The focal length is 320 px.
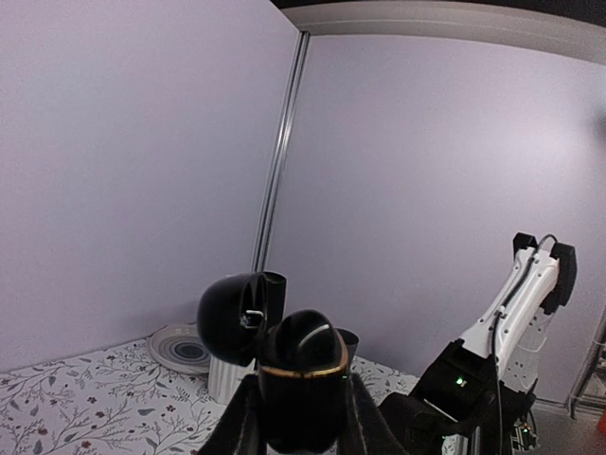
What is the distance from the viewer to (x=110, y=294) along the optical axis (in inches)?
23.05

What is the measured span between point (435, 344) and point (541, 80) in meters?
0.77

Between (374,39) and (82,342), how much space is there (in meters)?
1.10

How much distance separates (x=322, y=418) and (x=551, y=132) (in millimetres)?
888

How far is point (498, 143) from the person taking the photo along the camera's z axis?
698mm

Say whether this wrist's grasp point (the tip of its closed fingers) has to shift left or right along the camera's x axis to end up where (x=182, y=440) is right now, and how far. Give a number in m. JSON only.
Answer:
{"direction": "left", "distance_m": 0.184}

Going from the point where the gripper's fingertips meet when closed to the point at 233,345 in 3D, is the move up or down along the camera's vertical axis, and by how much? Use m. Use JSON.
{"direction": "up", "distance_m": 0.025}

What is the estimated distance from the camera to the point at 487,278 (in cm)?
71.2

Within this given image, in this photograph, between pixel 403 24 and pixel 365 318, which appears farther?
pixel 403 24

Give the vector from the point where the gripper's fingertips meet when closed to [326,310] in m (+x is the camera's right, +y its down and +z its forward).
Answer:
(0.076, 0.204, 0.831)

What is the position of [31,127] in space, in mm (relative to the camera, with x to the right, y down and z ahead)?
(-437, -156, 383)

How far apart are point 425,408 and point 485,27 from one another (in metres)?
2.03

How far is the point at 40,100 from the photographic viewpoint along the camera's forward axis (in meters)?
0.38

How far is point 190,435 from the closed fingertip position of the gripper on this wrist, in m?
0.47

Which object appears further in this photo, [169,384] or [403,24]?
[403,24]

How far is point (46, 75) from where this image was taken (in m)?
0.38

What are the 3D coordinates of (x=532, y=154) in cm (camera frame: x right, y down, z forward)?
(58.3, -17.1, 65.4)

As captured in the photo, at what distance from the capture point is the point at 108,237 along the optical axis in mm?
564

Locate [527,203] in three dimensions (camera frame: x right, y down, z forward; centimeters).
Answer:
(56.4, -5.0, 66.3)

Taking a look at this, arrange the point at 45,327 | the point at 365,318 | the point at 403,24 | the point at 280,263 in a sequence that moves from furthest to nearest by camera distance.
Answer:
the point at 403,24, the point at 280,263, the point at 365,318, the point at 45,327

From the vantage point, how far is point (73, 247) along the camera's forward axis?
0.50 m

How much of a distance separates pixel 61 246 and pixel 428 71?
96.5 cm

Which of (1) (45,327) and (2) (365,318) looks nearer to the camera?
(1) (45,327)

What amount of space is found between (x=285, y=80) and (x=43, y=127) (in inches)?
28.99

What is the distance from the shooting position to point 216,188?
2.662ft

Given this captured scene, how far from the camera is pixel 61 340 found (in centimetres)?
48.6

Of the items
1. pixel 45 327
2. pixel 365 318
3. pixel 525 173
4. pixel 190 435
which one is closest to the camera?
pixel 190 435
